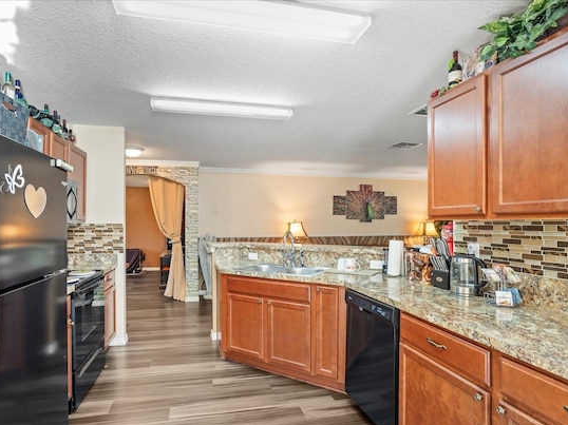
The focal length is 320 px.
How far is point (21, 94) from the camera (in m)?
1.973
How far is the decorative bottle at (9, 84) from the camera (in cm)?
185.8
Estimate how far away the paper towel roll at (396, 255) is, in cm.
256.6
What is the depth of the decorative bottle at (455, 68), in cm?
191.7
